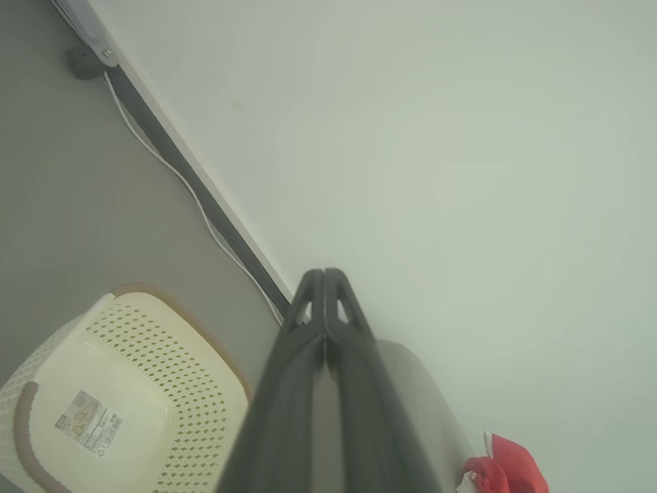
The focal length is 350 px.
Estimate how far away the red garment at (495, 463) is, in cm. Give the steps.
Real size ≈ 12.6 cm
Edges: (465, 463), (535, 463)
Apparent size = 535 - 465 = 70 px
Distance from the camera = focal length * real size / apparent size = 350 * 12.6 / 70 = 63.0 cm
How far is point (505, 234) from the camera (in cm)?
77.2
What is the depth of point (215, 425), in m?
0.552
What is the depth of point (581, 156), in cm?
65.4
